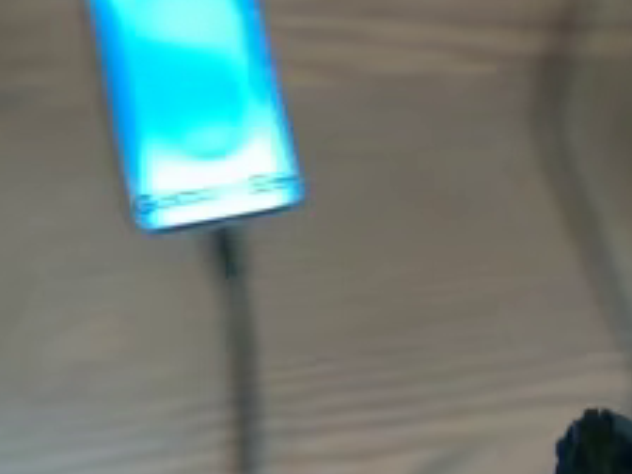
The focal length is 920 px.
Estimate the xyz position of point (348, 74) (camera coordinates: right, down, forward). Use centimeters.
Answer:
(1.5, -8.2, 46.8)

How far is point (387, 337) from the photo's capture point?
449mm

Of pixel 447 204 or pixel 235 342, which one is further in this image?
pixel 447 204

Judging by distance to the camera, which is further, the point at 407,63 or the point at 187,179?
the point at 407,63

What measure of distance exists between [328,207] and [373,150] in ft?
0.133

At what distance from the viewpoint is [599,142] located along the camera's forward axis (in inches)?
21.13

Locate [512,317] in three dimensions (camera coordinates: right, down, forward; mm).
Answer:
(93, 38, 485)

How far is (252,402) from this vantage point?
410 millimetres

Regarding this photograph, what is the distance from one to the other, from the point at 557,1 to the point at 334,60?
15.7 centimetres

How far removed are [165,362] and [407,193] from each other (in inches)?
6.01

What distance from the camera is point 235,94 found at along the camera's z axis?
423 mm

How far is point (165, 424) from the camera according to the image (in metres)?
0.389

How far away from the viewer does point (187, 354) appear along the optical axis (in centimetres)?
40.0

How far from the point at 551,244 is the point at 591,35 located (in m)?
0.132

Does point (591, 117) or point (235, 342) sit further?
point (591, 117)

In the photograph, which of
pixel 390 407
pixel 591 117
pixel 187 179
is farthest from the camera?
pixel 591 117

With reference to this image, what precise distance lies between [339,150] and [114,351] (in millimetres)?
150

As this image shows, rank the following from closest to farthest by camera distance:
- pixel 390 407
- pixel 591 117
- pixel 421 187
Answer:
pixel 390 407 → pixel 421 187 → pixel 591 117

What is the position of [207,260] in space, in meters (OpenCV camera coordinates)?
(-0.050, 0.010, 0.412)

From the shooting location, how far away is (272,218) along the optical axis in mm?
431

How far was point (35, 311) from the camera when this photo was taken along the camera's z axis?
370mm

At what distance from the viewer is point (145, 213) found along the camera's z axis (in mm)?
396

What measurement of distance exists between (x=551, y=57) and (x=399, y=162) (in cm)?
12.5
